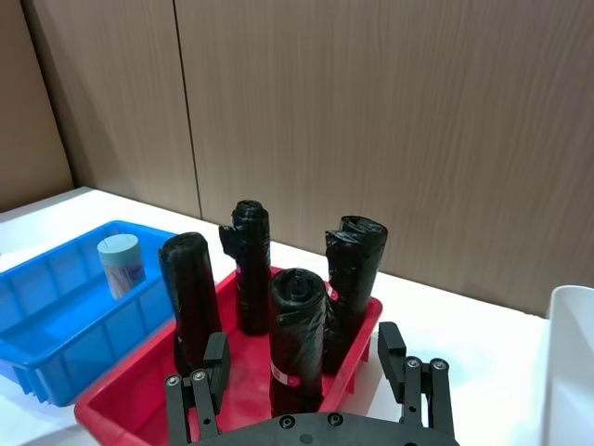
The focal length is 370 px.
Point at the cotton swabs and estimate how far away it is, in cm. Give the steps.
Pixel: (122, 264)
Edges: (105, 270), (142, 258)
Span in pixels = √((142 − 105)² + (270 − 258)²) = 39 px
Actual span ≈ 4.7 cm
Distance = focal length × actual span ÷ span in pixels = 370 × 4.7 ÷ 39 = 44.6 cm
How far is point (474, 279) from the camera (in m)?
0.499
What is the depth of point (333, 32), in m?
0.464
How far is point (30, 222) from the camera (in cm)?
72.4
